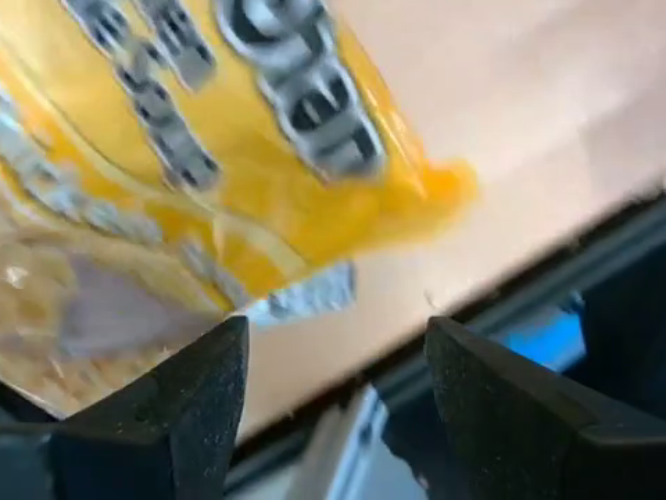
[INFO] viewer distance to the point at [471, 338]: 9 centimeters
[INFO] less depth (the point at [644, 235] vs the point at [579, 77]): the point at [579, 77]
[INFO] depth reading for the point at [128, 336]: 17 centimeters
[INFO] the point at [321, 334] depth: 20 centimeters
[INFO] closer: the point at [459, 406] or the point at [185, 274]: the point at [459, 406]
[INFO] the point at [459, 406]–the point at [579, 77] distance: 16 centimeters
